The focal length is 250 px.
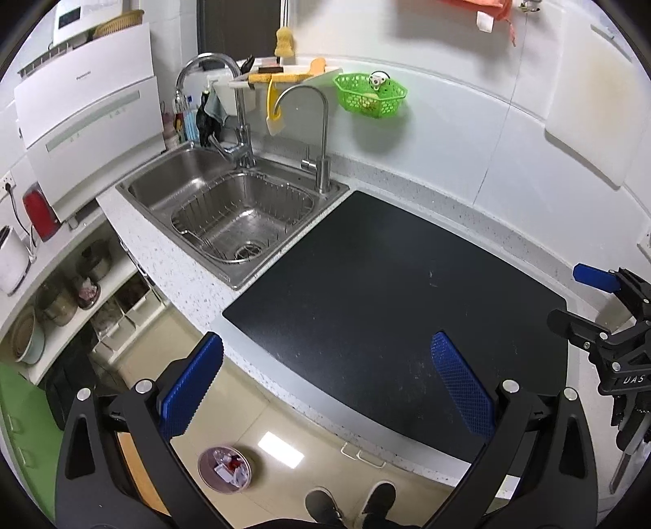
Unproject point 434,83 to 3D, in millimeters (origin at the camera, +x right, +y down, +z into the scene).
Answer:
(229, -378, 385)

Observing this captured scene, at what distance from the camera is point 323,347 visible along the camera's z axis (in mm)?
349

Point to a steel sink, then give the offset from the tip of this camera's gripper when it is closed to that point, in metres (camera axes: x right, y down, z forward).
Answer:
(228, 212), offset (-0.298, -0.194, 0.589)

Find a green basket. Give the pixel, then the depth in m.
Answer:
[370, 96], 0.411 m

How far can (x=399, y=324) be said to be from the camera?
1.242 ft

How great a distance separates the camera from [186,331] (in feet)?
3.864

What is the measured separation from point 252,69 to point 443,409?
890 mm

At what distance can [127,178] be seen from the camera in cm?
68.7

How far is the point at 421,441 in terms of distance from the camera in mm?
255

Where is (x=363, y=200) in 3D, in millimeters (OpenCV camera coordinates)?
(94, -156, 595)

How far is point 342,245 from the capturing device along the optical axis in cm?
48.8

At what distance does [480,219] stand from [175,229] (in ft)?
2.398

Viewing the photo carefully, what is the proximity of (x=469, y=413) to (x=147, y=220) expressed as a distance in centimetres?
70.8

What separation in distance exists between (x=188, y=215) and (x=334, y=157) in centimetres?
43.5

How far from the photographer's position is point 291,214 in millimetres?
664

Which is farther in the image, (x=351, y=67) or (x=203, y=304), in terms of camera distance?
(x=351, y=67)

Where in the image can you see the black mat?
(387, 293)

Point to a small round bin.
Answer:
(223, 470)

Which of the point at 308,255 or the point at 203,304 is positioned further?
the point at 308,255

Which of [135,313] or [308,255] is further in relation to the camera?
[135,313]

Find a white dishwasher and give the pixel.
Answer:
(81, 130)

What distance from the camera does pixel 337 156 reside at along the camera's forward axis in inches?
25.26
